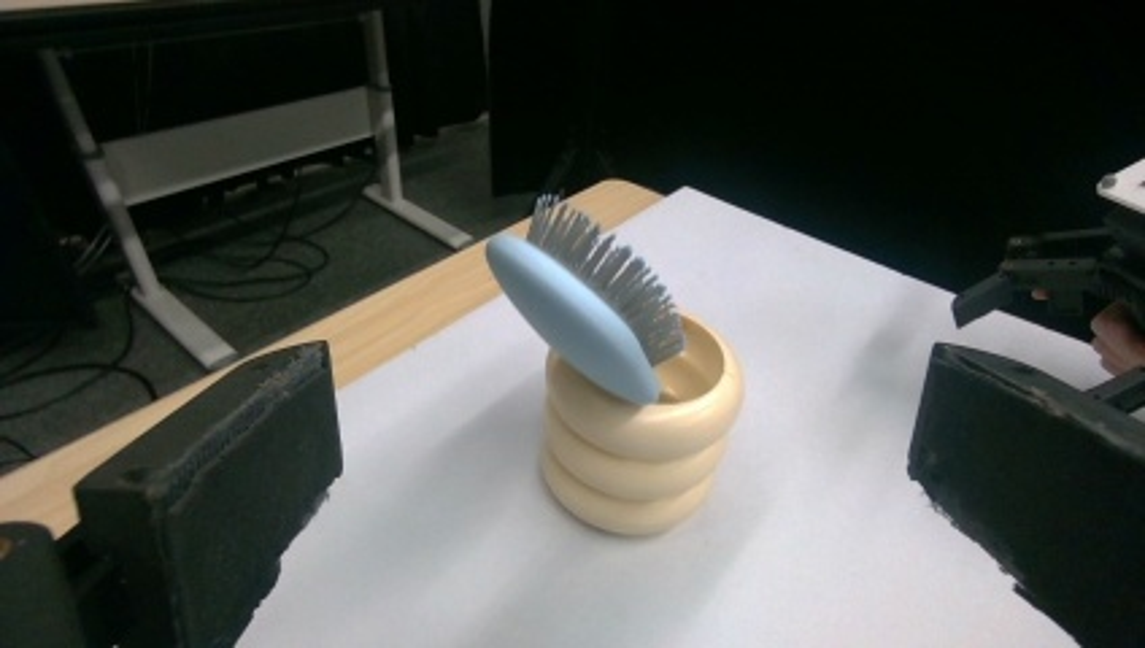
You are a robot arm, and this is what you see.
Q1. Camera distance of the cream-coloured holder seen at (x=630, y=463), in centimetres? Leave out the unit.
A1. 28.6

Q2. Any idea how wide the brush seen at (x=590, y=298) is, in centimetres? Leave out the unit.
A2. 4.6

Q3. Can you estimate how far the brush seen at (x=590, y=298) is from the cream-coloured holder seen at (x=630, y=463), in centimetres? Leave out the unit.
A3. 12.8

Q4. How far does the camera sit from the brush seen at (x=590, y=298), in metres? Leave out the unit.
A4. 0.186

